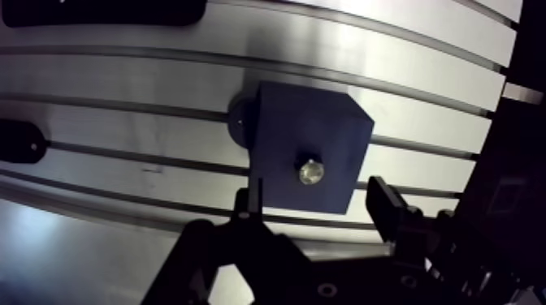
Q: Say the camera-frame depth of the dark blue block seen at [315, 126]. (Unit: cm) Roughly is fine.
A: 19 cm
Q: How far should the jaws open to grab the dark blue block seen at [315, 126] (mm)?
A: 75 mm
